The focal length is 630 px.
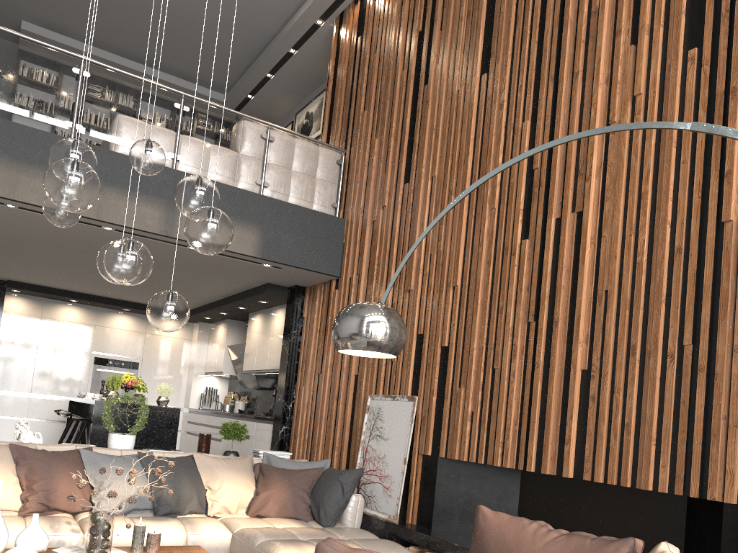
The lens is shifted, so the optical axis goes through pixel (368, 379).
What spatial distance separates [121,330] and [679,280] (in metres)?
8.51

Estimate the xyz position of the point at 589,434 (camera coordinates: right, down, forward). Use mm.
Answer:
(1253, 315, 3577)

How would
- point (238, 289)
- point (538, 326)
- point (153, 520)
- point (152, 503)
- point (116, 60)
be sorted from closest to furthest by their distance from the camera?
1. point (538, 326)
2. point (153, 520)
3. point (152, 503)
4. point (238, 289)
5. point (116, 60)

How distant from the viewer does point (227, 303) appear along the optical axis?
322 inches

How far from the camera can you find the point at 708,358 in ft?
10.0

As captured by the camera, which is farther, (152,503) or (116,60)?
(116,60)

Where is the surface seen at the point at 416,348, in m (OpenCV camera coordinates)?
(0.39, -0.25, 5.15)

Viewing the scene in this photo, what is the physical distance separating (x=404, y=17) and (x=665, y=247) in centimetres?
394

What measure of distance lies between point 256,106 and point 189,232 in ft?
23.8

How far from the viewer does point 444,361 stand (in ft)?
15.8

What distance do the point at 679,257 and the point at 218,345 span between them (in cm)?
756

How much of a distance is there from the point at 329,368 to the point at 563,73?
133 inches

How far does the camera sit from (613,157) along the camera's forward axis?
12.1 ft

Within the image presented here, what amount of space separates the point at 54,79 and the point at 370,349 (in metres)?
4.29

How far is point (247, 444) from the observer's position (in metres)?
7.71

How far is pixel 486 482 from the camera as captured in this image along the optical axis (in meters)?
4.66

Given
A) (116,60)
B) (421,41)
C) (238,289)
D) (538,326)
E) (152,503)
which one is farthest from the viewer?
(116,60)

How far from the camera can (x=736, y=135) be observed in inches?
78.5

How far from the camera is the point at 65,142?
3.01 meters

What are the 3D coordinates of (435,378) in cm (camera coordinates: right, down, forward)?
(51, -1, 484)

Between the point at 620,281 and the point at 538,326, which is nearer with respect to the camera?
the point at 620,281

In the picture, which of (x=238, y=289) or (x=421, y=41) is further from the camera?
(x=238, y=289)

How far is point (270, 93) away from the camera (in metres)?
9.02
